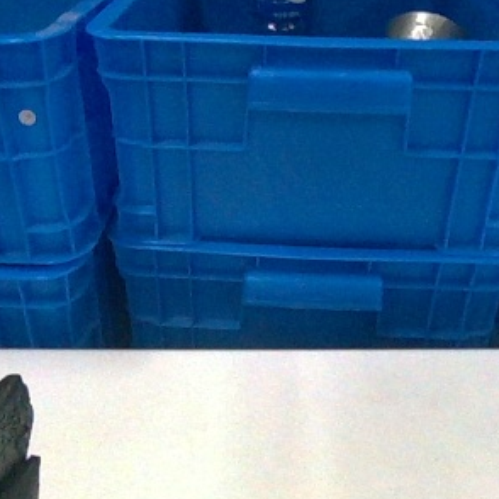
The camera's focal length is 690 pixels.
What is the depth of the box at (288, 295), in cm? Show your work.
Actual size ≈ 28.6 cm
Endpoints: (126, 290), (497, 302)
Size in pixels = √((497 − 126)² + (302 − 290)²) = 371 px
Depth = focal length × actual size / size in pixels = 690 × 28.6 / 371 = 53.2 cm
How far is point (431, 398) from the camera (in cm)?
45.1
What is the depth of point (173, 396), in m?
0.450
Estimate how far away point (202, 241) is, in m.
0.510
